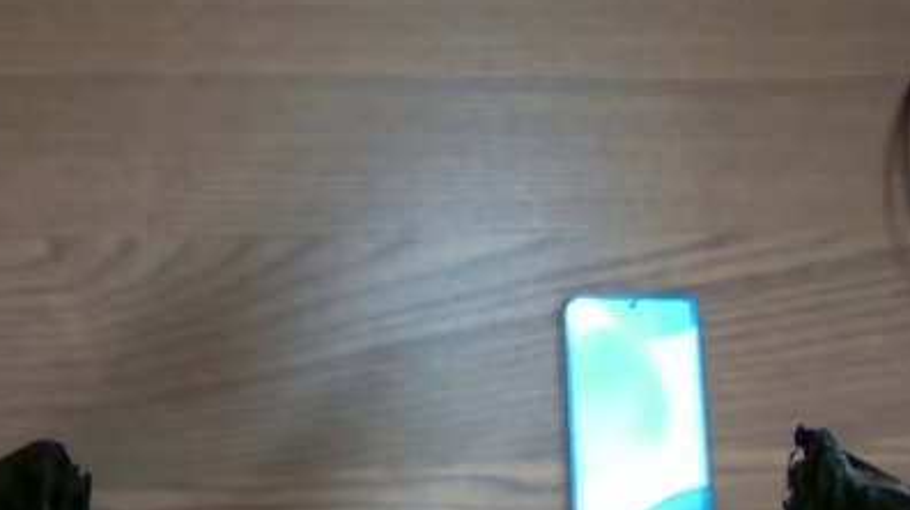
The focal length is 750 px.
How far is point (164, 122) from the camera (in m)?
0.396
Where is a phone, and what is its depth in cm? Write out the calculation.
Position in the image: (633, 334)
Edges: (570, 453), (708, 446)
Size in the image = sqrt((708 - 570)^2 + (453 - 446)^2) = 138 px
Physical size: about 7.5 cm
Depth = focal length * physical size / size in the image = 750 * 7.5 / 138 = 40.8 cm
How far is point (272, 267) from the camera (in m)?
0.390
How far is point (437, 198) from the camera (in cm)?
40.9
